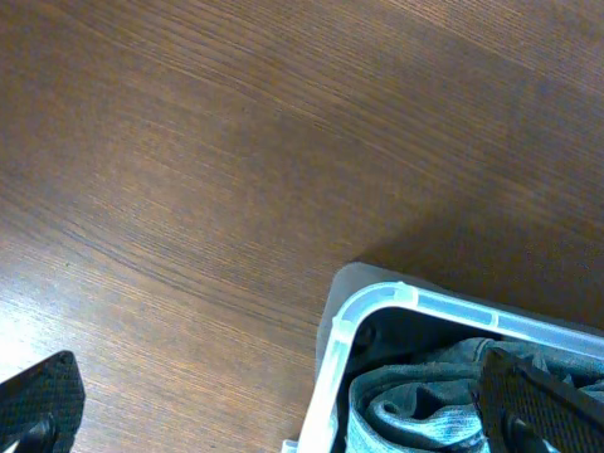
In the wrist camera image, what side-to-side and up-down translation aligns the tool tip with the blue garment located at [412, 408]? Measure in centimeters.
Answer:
6.8 centimetres to the right, 10.6 centimetres down.
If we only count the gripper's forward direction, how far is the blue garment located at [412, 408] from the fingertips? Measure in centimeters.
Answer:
Approximately 7.8 centimetres.
